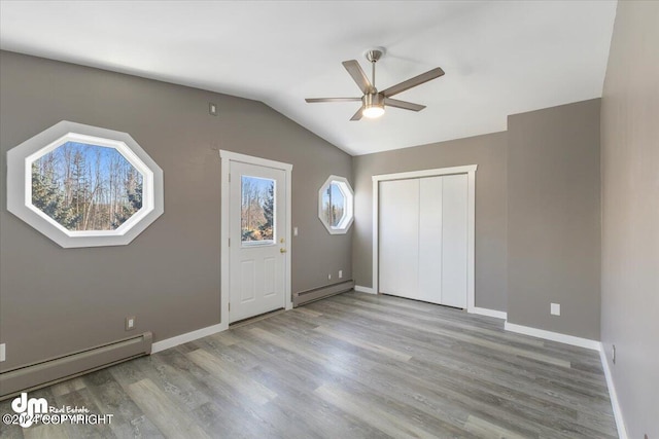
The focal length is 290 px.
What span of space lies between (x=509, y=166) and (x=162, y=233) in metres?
4.04

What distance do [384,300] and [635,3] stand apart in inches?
167

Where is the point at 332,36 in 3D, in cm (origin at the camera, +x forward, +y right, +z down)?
(245, 2, -153)

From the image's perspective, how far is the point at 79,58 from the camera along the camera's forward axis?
2.50 metres

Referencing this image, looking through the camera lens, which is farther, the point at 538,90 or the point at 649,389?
the point at 538,90

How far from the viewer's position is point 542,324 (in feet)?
11.0

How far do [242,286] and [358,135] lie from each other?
2.88 m

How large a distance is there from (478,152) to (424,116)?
1.00 metres

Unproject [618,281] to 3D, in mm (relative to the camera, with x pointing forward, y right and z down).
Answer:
(2027, 1993, 426)

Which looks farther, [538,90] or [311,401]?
[538,90]

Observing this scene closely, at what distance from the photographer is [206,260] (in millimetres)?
3461

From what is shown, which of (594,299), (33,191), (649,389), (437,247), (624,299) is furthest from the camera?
(437,247)

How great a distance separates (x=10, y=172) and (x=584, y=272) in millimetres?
5311

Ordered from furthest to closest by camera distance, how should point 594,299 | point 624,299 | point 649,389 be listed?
point 594,299
point 624,299
point 649,389

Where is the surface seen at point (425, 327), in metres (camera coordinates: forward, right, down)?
(3.67, 1.20, 1.35)

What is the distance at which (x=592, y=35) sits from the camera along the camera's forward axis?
90.4 inches

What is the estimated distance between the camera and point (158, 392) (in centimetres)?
231

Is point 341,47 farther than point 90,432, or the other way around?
point 341,47

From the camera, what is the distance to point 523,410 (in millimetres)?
2076

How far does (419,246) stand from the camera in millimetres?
4844

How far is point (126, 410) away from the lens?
82.3 inches

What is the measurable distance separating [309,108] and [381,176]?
1.86 m

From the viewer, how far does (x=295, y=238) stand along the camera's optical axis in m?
4.53
